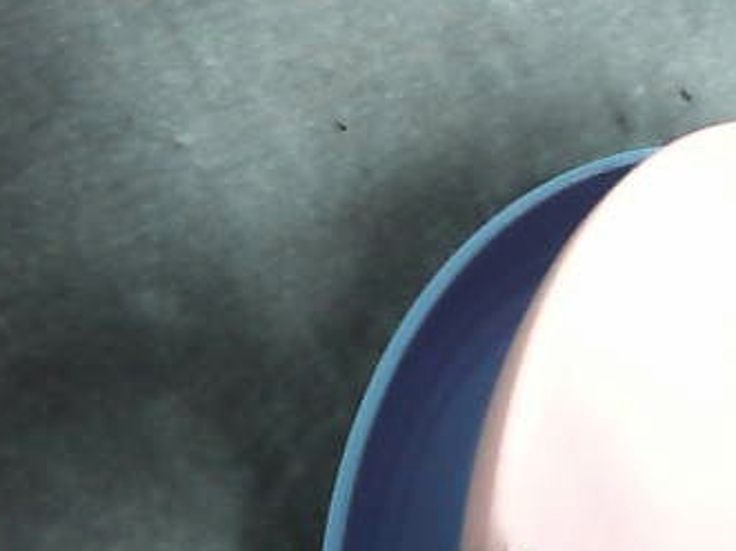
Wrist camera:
[request] Straight-line distance, pixel <232, 156> to pixel <256, 252>?
A. 2 centimetres
B. 1 centimetre
[reply] A
[request] Measure how far pixel <428, 334> and pixel <190, 183> are from each other.
A. 19 centimetres
B. 11 centimetres
C. 34 centimetres
D. 6 centimetres
[reply] D
[request] Depth-wise, which is further back, pixel <428, 334> or pixel <190, 183>?
A. pixel <190, 183>
B. pixel <428, 334>
[reply] A
[request] Check whether the distance from the camera to pixel <479, 121> exceeds 40 centimetres.
A. No
B. Yes
[reply] A
[request] please estimate depth for pixel <372, 187>
A. 22 centimetres
B. 5 centimetres
C. 8 centimetres
D. 13 centimetres
[reply] A
